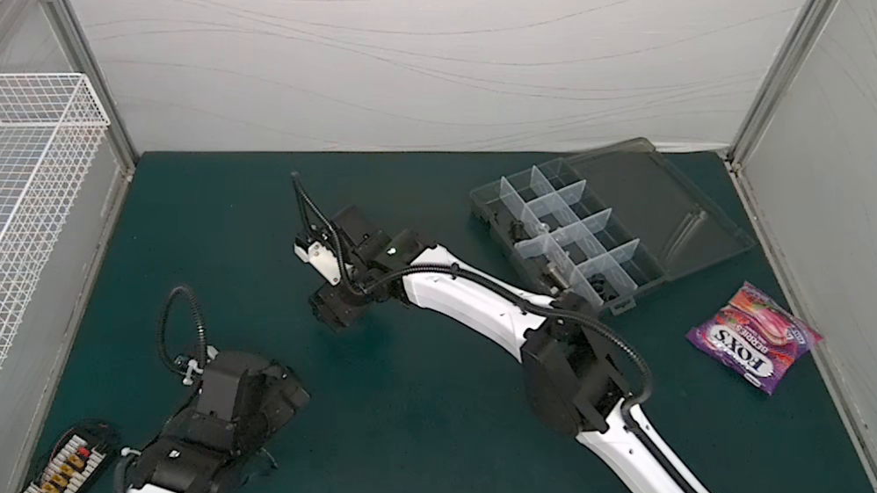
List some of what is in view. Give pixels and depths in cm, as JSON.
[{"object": "screwdriver bit set case", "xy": [80, 450], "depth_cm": 86.1}, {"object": "clear compartment organizer box", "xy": [616, 214], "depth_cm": 110.8}, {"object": "pink Fox's candy bag", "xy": [757, 338], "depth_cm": 96.6}]
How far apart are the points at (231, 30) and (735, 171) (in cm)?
98.8
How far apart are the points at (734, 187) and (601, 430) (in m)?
0.757
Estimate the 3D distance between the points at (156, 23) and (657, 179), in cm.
93.7
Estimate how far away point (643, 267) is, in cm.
106.5
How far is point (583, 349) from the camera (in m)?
0.659
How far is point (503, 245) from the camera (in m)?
1.067
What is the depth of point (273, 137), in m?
1.246
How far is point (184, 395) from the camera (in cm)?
65.9
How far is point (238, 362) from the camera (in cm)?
66.8
